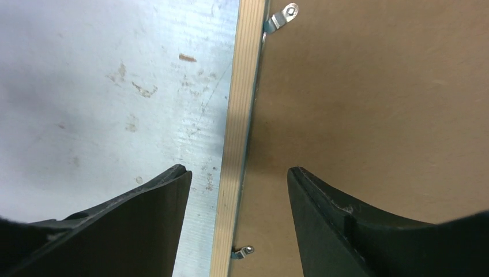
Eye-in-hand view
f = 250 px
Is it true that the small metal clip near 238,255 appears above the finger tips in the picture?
No.
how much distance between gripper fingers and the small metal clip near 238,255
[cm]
10.3 centimeters away.
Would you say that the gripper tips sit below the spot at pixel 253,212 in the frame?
No.
